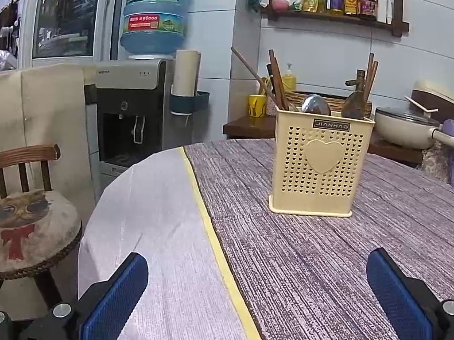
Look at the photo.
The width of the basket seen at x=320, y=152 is 0.131 m.
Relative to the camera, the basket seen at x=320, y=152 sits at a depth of 0.370 m.
